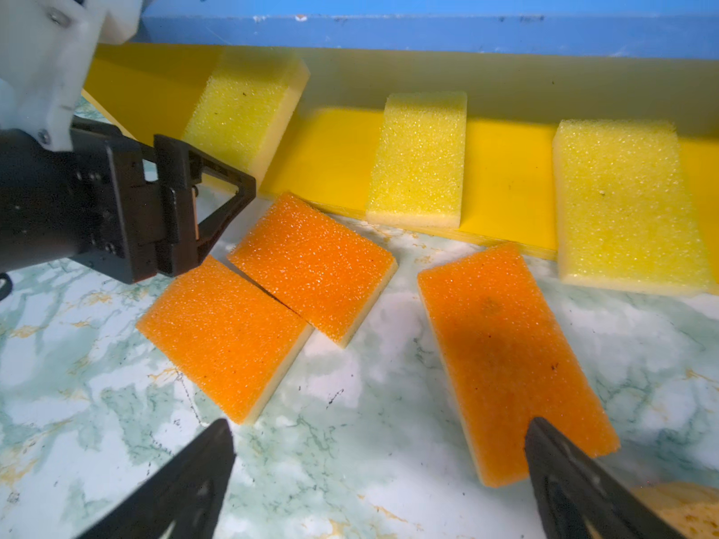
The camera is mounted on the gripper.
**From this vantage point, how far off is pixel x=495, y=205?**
about 0.23 m

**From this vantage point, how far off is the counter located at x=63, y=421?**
about 0.23 m

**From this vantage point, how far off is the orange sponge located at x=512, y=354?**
about 0.17 m

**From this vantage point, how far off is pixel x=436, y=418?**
about 0.18 m

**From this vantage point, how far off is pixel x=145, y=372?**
about 0.23 m

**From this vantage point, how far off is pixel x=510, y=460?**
about 0.15 m

